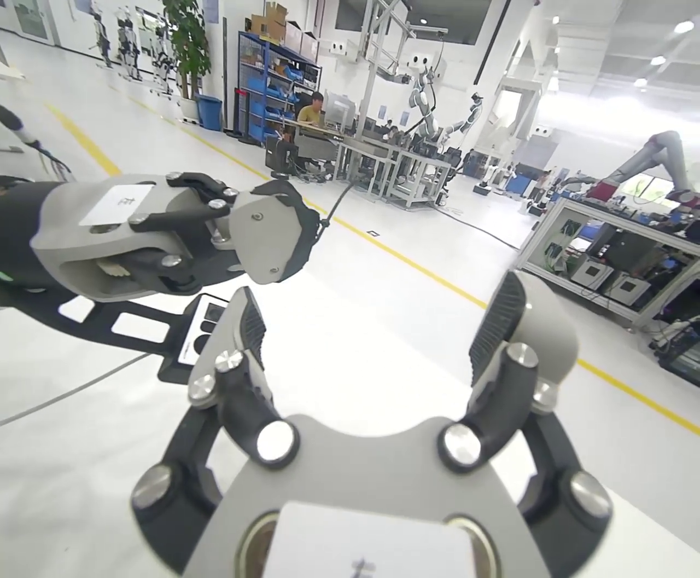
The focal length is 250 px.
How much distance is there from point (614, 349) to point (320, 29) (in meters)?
7.728

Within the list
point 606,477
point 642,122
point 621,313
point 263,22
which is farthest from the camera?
point 642,122

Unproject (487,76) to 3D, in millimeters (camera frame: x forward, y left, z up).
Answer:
(5182, -2478, 4124)

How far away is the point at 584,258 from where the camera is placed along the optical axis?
255.5cm

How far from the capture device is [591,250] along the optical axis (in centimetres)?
277.5

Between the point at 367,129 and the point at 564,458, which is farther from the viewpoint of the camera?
the point at 367,129

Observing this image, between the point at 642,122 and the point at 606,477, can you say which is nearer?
the point at 606,477

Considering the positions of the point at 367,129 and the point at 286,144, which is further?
the point at 367,129

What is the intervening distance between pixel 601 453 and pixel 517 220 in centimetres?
491.7

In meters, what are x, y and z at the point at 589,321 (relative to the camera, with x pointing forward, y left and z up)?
(2.323, -2.087, -0.488)

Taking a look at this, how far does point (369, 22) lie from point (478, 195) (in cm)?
419.2

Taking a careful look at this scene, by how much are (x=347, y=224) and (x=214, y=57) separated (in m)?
4.093

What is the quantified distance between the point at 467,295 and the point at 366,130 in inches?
134.79

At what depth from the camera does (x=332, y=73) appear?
4.881 meters

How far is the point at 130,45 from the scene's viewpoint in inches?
186.88

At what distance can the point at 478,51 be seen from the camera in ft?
16.696

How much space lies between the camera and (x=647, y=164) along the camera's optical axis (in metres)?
2.348

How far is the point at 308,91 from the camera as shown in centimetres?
439.4

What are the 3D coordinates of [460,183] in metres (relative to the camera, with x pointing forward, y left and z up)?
(6.356, -2.334, 2.268)

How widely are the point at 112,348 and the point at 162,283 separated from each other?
307 millimetres

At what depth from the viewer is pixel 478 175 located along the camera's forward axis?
21.229ft

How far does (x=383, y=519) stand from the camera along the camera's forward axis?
0.044 metres

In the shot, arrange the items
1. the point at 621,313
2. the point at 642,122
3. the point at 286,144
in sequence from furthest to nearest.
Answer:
the point at 642,122 > the point at 286,144 > the point at 621,313
